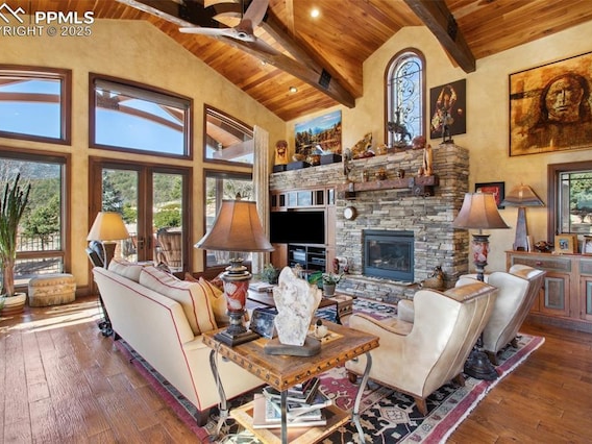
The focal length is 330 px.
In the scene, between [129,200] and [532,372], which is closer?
[532,372]

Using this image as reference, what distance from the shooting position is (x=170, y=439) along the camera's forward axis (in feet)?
7.08

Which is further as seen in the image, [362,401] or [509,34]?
[509,34]

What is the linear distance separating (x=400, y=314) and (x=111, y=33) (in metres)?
6.88

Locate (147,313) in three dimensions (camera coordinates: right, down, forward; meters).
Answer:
(-1.13, 0.69, 2.54)

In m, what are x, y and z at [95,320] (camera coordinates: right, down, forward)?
(-2.78, 1.36, 4.62)

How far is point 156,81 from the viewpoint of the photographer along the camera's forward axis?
675 cm

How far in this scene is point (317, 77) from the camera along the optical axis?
619 cm

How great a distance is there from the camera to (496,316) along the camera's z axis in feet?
10.3

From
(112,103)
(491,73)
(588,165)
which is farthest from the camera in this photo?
(112,103)

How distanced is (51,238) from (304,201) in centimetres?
484

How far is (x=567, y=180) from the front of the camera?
181 inches

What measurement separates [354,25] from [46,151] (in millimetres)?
5730

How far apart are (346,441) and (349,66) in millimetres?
6521

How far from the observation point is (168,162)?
22.8 ft

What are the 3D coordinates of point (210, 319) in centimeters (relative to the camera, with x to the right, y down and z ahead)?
(-61, 70, 238)

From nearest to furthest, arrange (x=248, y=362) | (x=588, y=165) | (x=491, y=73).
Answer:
(x=248, y=362), (x=588, y=165), (x=491, y=73)

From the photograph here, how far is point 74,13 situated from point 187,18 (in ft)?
8.03

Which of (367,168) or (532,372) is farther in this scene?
(367,168)

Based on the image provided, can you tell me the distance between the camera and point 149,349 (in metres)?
2.82

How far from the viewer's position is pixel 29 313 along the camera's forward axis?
4927 mm

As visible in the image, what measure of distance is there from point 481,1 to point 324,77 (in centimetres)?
268

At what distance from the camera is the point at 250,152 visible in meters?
8.32
